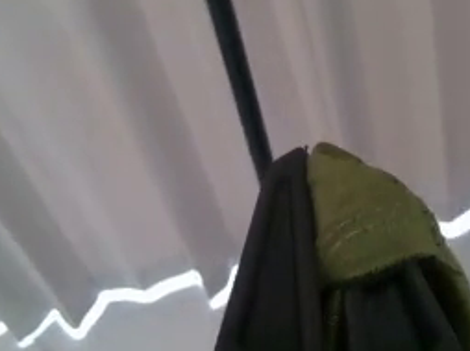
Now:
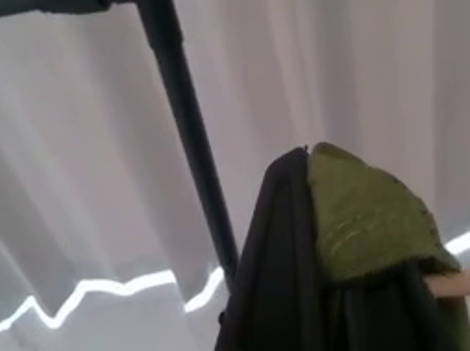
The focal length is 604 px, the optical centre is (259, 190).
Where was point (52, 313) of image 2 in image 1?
[76, 324]
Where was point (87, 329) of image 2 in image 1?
[114, 338]
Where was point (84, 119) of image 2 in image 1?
[99, 117]
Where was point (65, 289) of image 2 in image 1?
[87, 299]
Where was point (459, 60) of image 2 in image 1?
[459, 25]
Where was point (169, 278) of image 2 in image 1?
[193, 279]
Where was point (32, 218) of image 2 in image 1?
[52, 227]
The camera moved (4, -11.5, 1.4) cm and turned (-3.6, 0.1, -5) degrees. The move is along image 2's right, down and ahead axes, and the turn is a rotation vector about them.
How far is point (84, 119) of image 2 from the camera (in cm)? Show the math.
Match in image 1: (99, 117)
Lens distortion: small
With the camera's turn undone = (99, 117) rotated by (3.6, -0.1, 5) degrees = (105, 64)
Disparity in y = 64 − 119 = -55 px
Pixels from centre = 64 − 190 = -126 px
Depth = (focal length × move down − pixels from centre × move ahead) / disparity = (604 × (-11.5) − (-126) × 1.4) / (-55) = (-6946 − (-176.4)) / (-55) = -6769.6 / (-55) = 123.1 cm
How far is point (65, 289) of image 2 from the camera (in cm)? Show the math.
Match in image 1: (87, 299)
Lens distortion: small
With the camera's turn undone = (87, 299) rotated by (3.6, -0.1, 5) degrees = (80, 245)
Disparity in y = 245 − 289 = -44 px
Pixels from centre = 245 − 190 = 55 px
Depth = (focal length × move down − pixels from centre × move ahead) / disparity = (604 × (-11.5) − 55 × 1.4) / (-44) = (-6946 − 77) / (-44) = -7023 / (-44) = 159.6 cm
